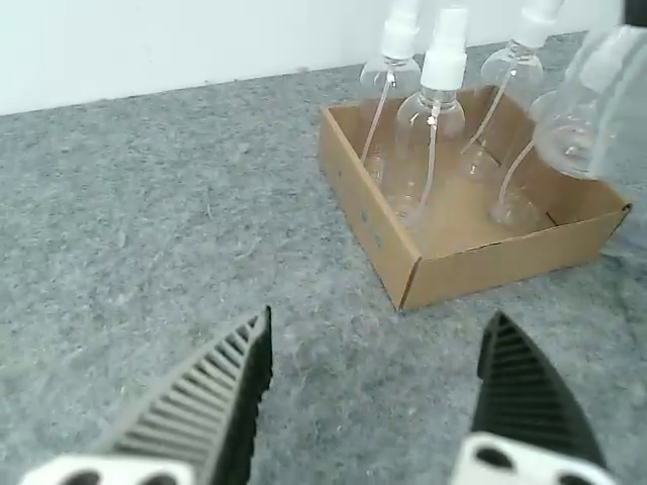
Depth to the box at <455, 265>, please.
Answer:
24.8 centimeters.
is pixel <156, 274> closer than 19 centimeters to the camera
Answer:
No.
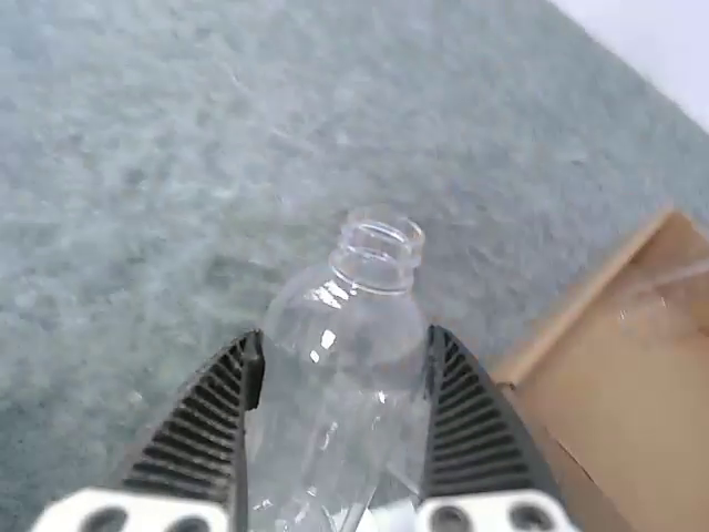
Depth to pixel <624, 116>, please.
Answer:
44.6 centimeters.
is pixel <510, 437> closer than 6.7 centimeters to the camera
Answer:
No.
